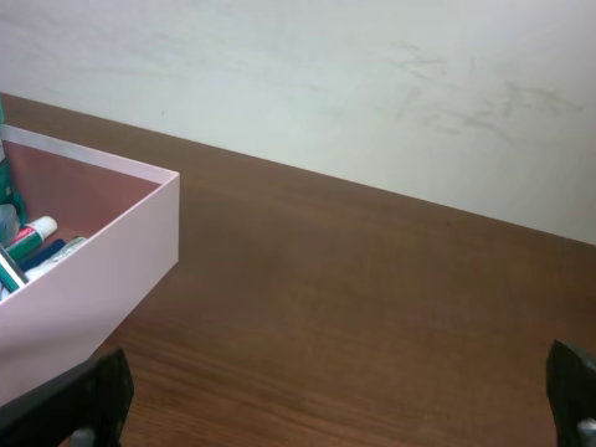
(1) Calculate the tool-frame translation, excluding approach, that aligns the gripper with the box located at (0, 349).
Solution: 6.4 inches left; 2.7 inches down.
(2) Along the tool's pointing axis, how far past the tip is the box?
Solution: 3.2 inches.
